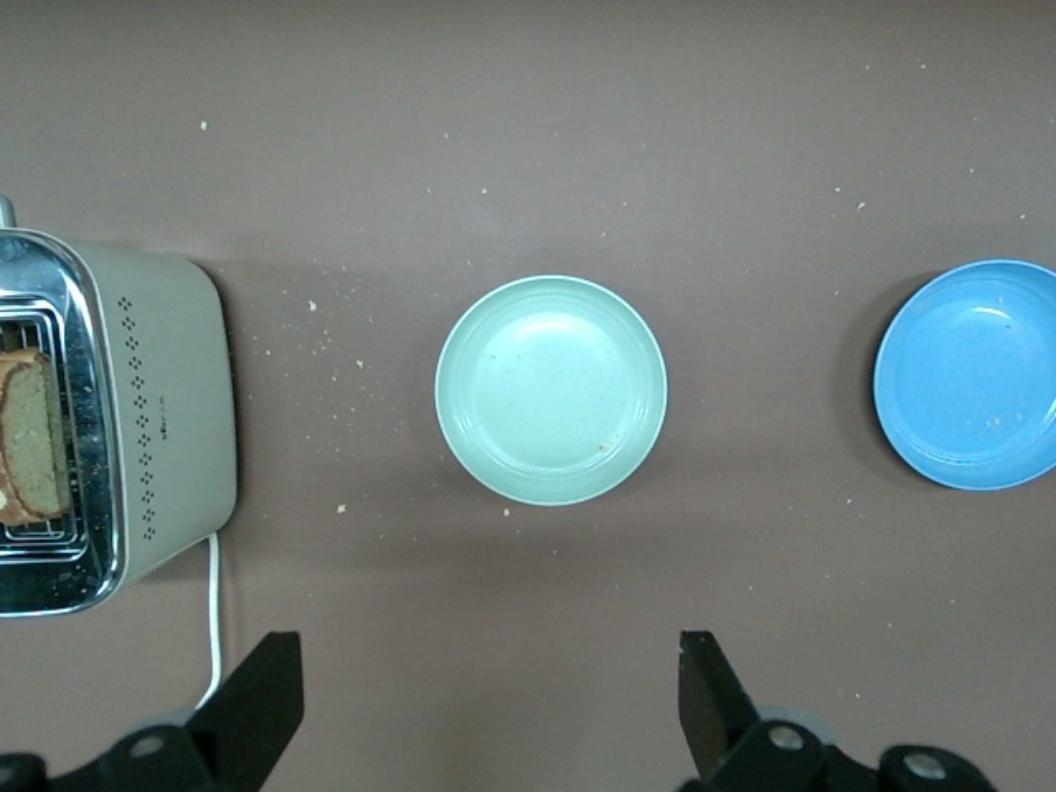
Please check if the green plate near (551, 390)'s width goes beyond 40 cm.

no

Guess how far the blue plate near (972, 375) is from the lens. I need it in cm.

It's 55.6 cm away.

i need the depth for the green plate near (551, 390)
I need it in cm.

That's 56.6 cm.

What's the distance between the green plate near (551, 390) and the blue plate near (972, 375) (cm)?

Around 36.9 cm.

